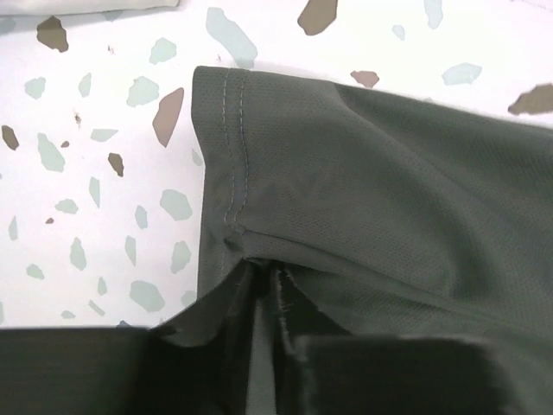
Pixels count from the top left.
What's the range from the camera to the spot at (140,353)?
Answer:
32 millimetres
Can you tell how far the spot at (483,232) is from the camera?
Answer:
126 millimetres
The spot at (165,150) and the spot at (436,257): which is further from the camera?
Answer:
The spot at (165,150)
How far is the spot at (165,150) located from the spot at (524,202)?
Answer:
151 millimetres
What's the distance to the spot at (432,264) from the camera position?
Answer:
131 millimetres
